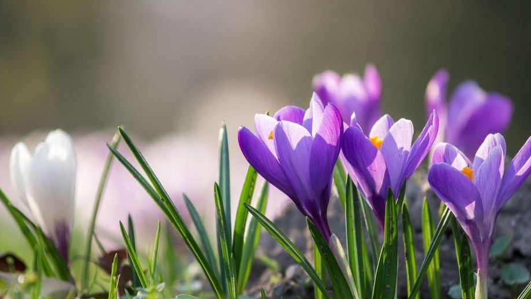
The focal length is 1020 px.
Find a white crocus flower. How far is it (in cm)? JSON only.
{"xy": [47, 185], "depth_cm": 46.2}
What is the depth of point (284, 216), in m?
0.54
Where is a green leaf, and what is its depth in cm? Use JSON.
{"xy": [385, 275], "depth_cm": 37.9}
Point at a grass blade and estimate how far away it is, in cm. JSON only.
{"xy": [95, 213], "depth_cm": 48.1}
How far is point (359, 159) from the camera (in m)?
0.37
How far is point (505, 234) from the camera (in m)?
0.47
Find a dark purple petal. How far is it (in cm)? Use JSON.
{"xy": [367, 168], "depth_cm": 37.1}
